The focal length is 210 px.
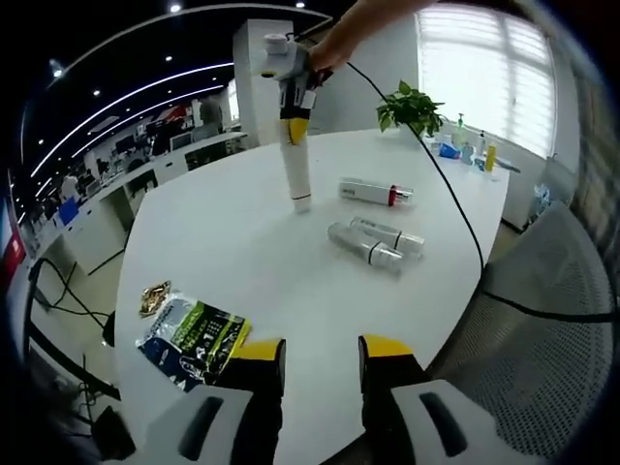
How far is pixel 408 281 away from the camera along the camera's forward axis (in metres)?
0.252

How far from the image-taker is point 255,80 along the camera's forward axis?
6.115 feet

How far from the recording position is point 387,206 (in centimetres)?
40.8

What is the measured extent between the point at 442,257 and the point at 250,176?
59.3cm

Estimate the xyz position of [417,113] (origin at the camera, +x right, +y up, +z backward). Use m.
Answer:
(0.498, 0.673, -0.799)

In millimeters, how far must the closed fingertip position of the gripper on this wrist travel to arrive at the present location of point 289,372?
92

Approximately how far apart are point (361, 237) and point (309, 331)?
15.0 cm

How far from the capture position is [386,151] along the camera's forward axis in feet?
2.665

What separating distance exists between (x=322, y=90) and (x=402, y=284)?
11.572 feet

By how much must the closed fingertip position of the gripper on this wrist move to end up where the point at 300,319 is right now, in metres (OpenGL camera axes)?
(-0.019, -0.033, -0.097)

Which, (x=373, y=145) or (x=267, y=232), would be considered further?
(x=373, y=145)

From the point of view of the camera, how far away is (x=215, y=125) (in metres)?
2.661

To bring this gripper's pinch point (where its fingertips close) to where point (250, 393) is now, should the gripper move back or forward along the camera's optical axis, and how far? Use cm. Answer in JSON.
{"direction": "back", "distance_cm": 6.7}

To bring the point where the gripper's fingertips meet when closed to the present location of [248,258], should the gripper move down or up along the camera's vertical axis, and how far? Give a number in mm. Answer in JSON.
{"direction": "up", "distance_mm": 31}

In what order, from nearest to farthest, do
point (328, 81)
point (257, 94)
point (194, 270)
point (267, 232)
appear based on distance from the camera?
point (194, 270) < point (267, 232) < point (257, 94) < point (328, 81)

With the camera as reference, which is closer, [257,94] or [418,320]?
[418,320]

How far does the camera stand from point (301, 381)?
164 millimetres

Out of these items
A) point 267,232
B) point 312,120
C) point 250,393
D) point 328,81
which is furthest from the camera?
point 312,120

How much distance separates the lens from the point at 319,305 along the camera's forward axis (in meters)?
0.235

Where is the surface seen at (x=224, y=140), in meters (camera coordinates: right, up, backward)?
(-1.065, 1.170, -1.895)

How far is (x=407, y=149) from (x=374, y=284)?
882 mm

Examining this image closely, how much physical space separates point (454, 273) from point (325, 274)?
19.2 cm

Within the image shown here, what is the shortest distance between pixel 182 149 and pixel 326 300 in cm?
294.0

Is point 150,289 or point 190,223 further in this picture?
point 190,223

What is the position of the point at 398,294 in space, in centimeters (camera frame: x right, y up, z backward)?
(9.9, -6.2, -23.7)

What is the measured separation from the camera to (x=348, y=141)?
3.251ft

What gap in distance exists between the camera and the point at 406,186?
49.3 centimetres
